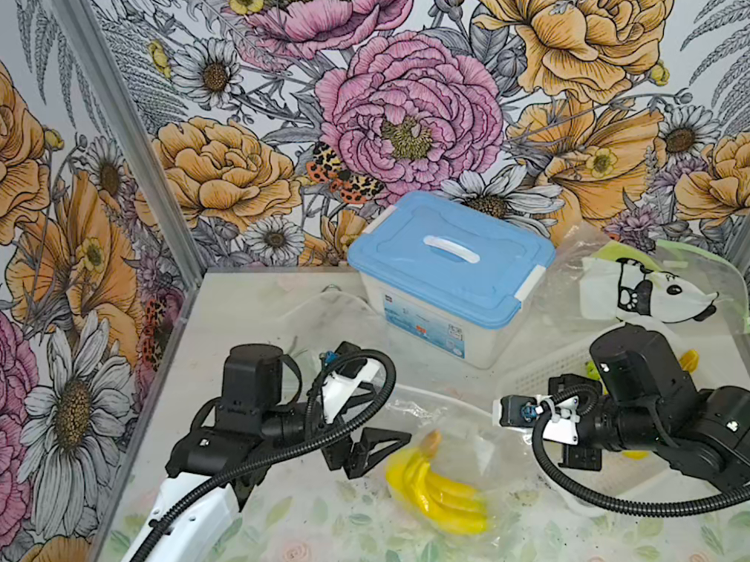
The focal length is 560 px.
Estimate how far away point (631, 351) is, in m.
0.508
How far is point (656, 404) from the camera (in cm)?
50.4
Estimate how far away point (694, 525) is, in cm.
88.3
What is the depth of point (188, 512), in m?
0.499
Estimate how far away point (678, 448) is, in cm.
48.8
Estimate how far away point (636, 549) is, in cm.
86.3
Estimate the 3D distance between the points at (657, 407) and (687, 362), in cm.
48.6
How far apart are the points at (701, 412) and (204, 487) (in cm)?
44.4
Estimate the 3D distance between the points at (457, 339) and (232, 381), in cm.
50.0
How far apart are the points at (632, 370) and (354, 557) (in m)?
0.556
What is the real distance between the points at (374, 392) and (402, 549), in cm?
27.4
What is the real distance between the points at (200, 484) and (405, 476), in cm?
38.1
